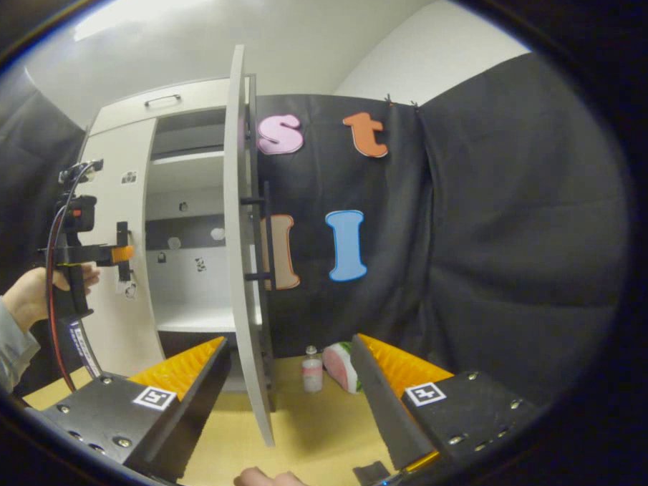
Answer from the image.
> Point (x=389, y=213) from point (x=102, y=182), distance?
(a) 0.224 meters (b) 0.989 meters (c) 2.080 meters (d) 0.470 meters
b
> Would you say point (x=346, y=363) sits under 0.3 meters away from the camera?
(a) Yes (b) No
b
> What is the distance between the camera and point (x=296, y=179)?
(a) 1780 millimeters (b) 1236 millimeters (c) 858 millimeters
c
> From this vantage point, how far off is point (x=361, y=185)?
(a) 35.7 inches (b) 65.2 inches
a
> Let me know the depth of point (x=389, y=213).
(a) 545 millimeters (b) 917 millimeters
b
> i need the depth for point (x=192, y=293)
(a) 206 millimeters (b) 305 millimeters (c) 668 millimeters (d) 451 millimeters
c
